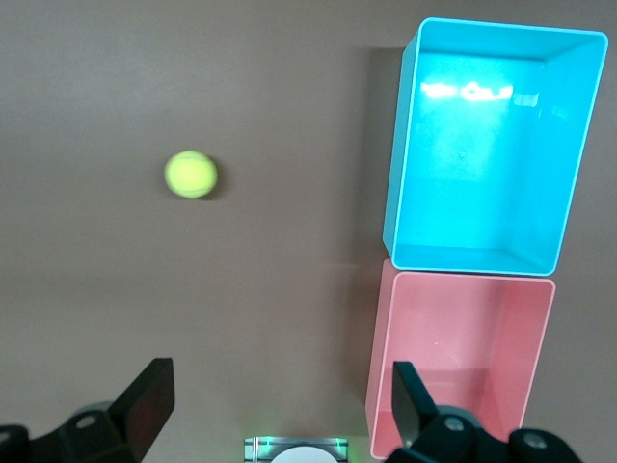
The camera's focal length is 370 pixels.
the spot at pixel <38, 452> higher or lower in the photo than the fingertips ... Lower.
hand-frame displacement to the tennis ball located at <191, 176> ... Left: 6 inches, up: 4 inches, forward: 15 inches.
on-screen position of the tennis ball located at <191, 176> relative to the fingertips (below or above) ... Above.
